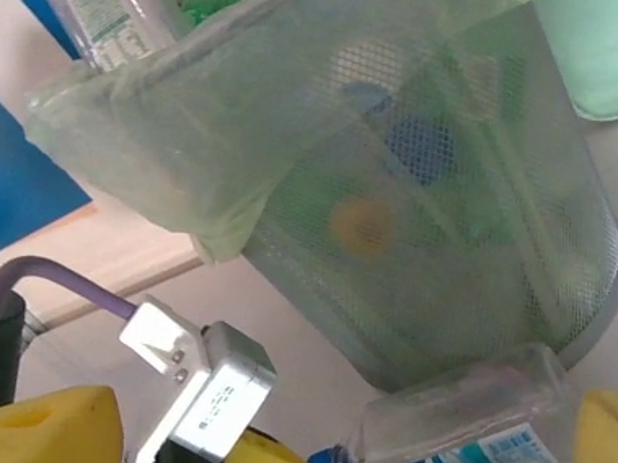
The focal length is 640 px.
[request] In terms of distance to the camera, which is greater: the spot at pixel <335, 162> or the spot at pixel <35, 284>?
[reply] the spot at pixel <35, 284>
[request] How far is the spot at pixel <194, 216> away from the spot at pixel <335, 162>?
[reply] 3 inches
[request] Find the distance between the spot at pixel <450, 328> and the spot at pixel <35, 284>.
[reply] 30 inches
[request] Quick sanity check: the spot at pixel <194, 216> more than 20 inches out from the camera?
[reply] no
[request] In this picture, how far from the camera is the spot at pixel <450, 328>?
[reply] 14 inches
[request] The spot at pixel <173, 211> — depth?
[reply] 13 inches
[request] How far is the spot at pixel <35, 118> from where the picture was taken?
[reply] 12 inches
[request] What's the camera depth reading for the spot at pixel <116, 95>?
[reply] 11 inches
